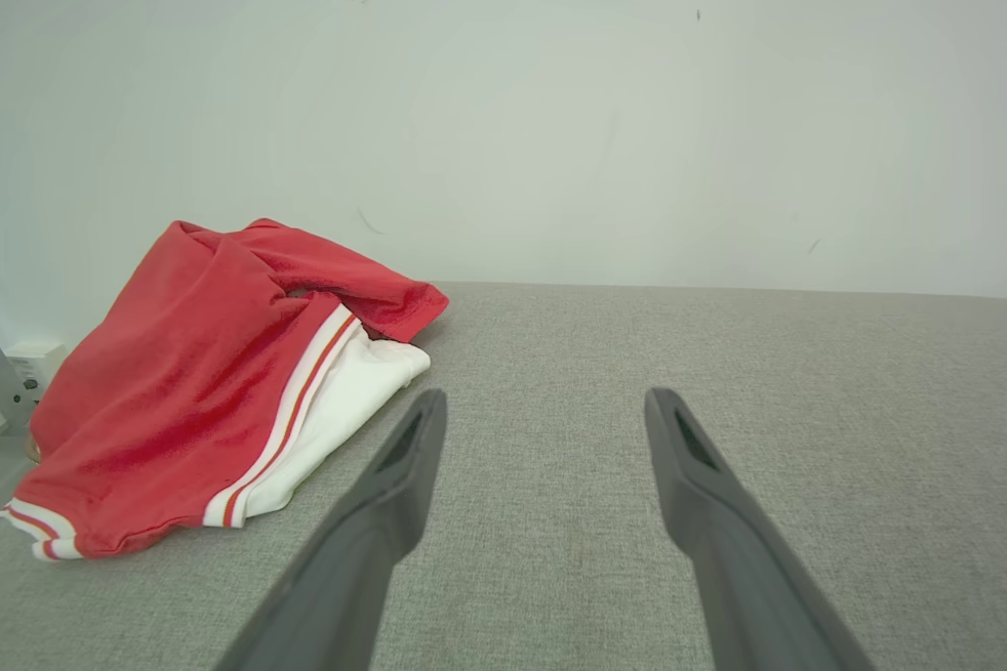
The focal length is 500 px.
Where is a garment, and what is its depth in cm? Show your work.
Position in the image: (190, 410)
Opposite edges: (98, 558), (338, 244)
Apparent size = sqrt((338 - 98)**2 + (558 - 244)**2) = 395 px
Physical size ~ 22.6 cm
Distance = focal length * physical size / apparent size = 500 * 22.6 / 395 = 28.6 cm
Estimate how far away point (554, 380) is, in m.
0.320
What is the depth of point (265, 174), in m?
0.622
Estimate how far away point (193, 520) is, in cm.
22.5
